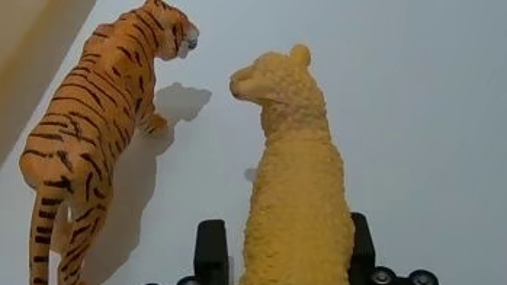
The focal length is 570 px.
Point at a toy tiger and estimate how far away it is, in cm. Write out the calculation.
Position in the image: (103, 98)
Opposite edges: (19, 160), (110, 199)
Apparent size = √((110 − 19)² + (199 − 160)²) = 99 px
Actual size ≈ 2.7 cm
Distance from the camera = focal length × actual size ÷ apparent size = 570 × 2.7 ÷ 99 = 15.5 cm
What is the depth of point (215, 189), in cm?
20.9
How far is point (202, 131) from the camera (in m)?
0.23
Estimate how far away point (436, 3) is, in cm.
29.9
